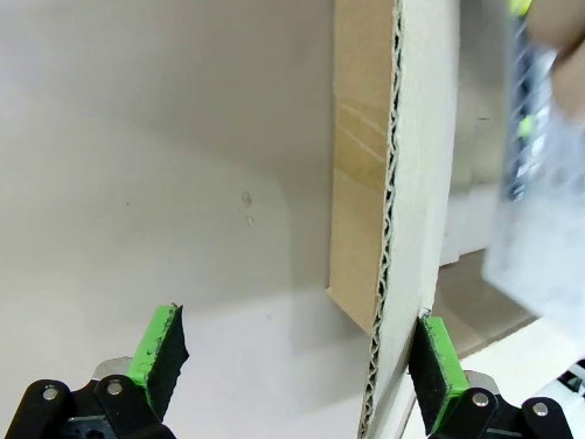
In this image, the depth of the surface at (447, 297) is roughly 12.6 inches.
A string stretched from the surface at (284, 99) to the surface at (364, 69) would measure 2.1 inches.
For the surface at (161, 433) versus the surface at (141, 319), closer to the camera is the surface at (161, 433).
Seen from the camera, the surface at (364, 69) lies at a depth of 8.9 inches.
In this image, the depth of the surface at (284, 99) is roughly 9.9 inches.
The depth of the surface at (573, 420) is 25.2 inches.
